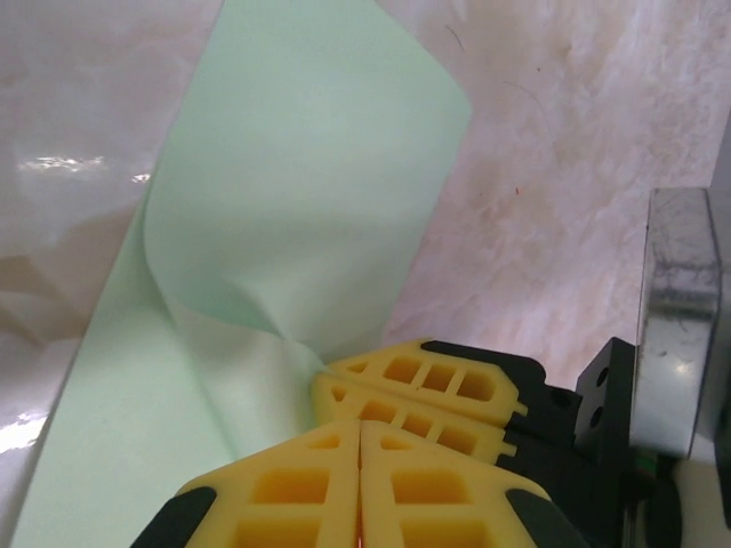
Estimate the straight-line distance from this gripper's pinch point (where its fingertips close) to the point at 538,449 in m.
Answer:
0.04

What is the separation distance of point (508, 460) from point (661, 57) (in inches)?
12.80

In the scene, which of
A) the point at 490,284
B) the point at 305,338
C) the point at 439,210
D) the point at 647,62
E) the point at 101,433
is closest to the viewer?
the point at 101,433

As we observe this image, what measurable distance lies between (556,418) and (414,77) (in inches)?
4.49

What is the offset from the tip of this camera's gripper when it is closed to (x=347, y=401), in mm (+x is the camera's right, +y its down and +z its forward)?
(-4, 0, 30)

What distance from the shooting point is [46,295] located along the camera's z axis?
0.309 ft

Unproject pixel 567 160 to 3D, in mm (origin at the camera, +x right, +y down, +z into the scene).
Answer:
(113, -63, 241)

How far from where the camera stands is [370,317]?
165mm

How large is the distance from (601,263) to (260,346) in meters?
0.27

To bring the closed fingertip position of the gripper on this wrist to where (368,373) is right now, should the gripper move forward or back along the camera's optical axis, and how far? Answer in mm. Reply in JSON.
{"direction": "forward", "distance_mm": 41}

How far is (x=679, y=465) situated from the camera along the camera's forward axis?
0.323 ft

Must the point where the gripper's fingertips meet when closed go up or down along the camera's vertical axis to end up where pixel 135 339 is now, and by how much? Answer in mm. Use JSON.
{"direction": "up", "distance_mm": 19}

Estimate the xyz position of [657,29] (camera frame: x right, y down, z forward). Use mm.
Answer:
(190, -158, 282)

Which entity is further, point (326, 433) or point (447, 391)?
point (447, 391)

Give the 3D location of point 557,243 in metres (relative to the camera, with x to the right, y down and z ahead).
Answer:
(0.114, -0.020, 0.256)

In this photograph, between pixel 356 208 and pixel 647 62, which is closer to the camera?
pixel 356 208

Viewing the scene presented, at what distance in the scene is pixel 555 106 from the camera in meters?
0.22

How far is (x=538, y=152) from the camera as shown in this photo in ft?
0.71

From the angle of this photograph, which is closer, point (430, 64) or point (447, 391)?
point (447, 391)

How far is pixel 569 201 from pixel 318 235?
177mm

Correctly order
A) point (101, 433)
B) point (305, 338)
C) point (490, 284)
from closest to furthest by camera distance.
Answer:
point (101, 433) → point (305, 338) → point (490, 284)

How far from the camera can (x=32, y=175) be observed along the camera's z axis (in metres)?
0.09

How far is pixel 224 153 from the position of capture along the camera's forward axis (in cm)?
11.3

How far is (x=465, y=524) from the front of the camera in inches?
2.29

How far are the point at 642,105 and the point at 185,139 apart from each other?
1.014ft

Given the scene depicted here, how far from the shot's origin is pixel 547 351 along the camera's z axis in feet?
0.93

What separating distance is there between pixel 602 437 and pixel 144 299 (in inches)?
4.35
